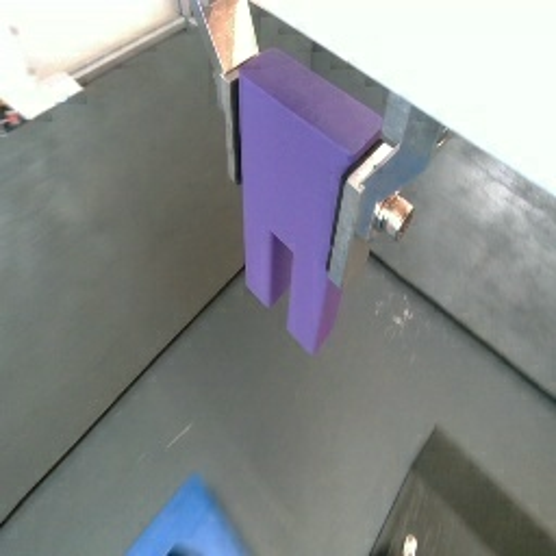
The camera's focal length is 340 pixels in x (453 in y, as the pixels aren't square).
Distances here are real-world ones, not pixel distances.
The spot at (211, 83) and the spot at (318, 305) sit about 30.8 centimetres from each other.
The spot at (439, 233) has a depth from the camera of 39.8 centimetres.
Comparing how far the spot at (318, 305) and the spot at (198, 283) are from the camera, the nearer is the spot at (318, 305).
From the look of it, the spot at (218, 153) is 40.4 centimetres from the camera.
The z-distance from the camera to the spot at (433, 350) is 38.1 centimetres.
The estimated distance from the spot at (218, 153) to the spot at (198, 283) is 11.8 centimetres.
